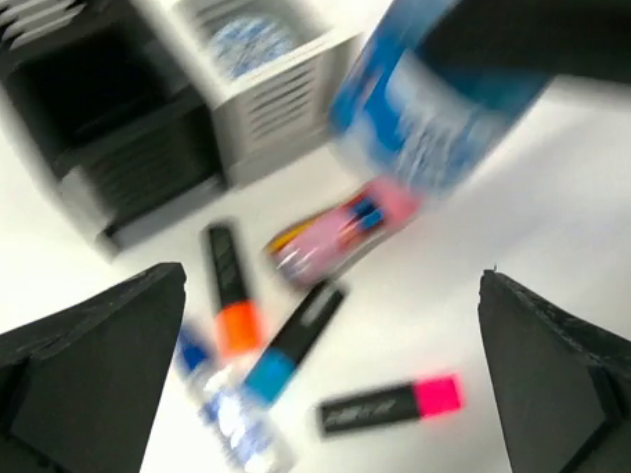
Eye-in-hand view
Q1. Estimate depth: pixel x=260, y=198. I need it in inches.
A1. 18.0 inches

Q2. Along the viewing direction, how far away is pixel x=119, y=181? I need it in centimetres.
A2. 37.0 centimetres

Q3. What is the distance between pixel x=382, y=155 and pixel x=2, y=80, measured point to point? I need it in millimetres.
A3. 265 millimetres

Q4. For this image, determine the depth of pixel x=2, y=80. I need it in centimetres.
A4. 33.7 centimetres

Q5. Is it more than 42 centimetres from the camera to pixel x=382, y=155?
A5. nope

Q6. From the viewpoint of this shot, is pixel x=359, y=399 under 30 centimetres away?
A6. nope

